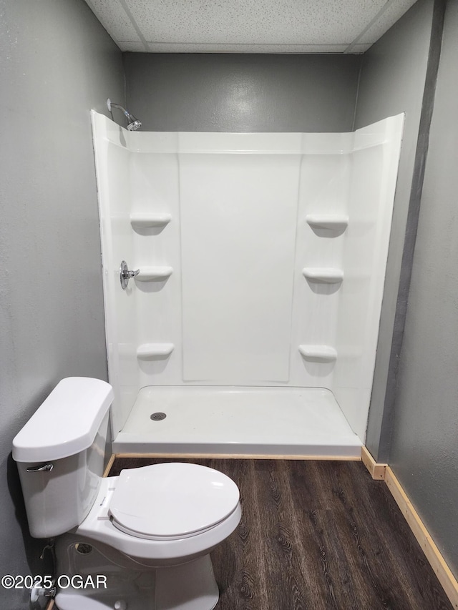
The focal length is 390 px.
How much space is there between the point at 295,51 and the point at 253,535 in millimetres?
2445

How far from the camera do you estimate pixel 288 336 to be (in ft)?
8.63

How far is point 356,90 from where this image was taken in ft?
7.39

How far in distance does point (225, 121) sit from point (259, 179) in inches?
15.2

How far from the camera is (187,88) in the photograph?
88.4 inches

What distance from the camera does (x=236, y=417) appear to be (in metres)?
2.39

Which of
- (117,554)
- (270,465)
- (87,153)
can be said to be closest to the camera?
(117,554)

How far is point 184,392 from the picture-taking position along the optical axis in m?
2.68

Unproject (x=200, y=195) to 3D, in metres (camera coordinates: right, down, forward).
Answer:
(-0.18, -0.68, 2.42)

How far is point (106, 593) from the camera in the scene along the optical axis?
1.34 meters

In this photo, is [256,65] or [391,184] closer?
[391,184]

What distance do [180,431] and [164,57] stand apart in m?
2.13

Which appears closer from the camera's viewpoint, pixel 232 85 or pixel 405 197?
pixel 405 197

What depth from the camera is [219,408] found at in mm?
2486

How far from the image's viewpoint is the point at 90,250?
1701 mm

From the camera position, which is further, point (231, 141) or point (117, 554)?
point (231, 141)

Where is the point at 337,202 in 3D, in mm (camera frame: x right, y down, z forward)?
(674, -636, 2422)

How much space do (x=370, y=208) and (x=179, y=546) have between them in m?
1.74

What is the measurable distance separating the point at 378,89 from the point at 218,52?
0.90 metres

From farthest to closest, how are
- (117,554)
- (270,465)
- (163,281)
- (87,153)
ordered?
(163,281)
(270,465)
(87,153)
(117,554)

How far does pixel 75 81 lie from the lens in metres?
1.51

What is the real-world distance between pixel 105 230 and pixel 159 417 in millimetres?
1182

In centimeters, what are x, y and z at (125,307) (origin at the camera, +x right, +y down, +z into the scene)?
(-59, 1, 224)
